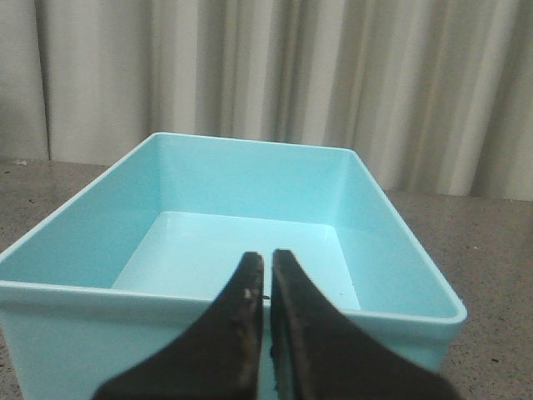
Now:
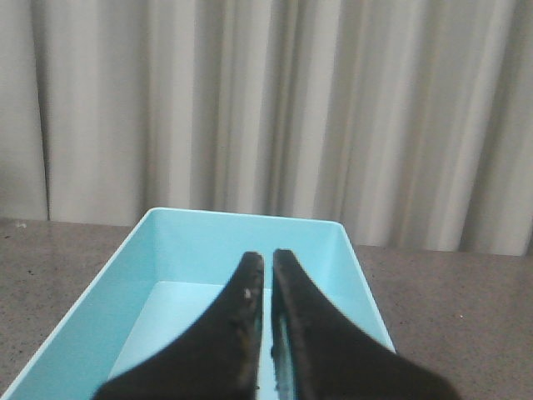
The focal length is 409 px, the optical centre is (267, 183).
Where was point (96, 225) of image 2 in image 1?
[98, 165]
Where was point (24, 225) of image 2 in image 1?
[24, 163]
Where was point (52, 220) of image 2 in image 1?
[52, 159]
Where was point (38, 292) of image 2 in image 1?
[39, 217]
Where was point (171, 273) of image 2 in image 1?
[176, 203]
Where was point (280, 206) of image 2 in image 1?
hidden
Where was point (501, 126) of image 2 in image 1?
[519, 62]
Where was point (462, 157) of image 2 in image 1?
[478, 94]
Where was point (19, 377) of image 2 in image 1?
[16, 248]
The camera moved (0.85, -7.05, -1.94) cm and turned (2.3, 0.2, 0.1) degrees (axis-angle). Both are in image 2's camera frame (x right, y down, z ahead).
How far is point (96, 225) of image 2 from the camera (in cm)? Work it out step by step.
In image 1: (98, 165)
Lens distortion: small
With the camera's turn undone = (98, 165) rotated by (-2.3, -0.2, -0.1) degrees = (96, 182)
Disparity in y = 182 - 225 = -43 px
Pixels from centre = 182 - 183 = -1 px
Depth = (focal length * move down - pixels from centre * move ahead) / disparity = (409 * (-7.05) - (-1) * (-1.94)) / (-43) = (-2883.45 - 1.94) / (-43) = -2885.39 / (-43) = 67.1 cm
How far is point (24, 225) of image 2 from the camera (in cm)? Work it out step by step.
In image 1: (24, 163)
Lens distortion: small
With the camera's turn undone = (24, 163) rotated by (-2.3, -0.2, -0.1) degrees = (22, 180)
Disparity in y = 180 - 225 = -45 px
Pixels from centre = 180 - 183 = -3 px
Depth = (focal length * move down - pixels from centre * move ahead) / disparity = (409 * (-7.05) - (-3) * (-1.94)) / (-45) = (-2883.45 - 5.82) / (-45) = -2889.27 / (-45) = 64.2 cm
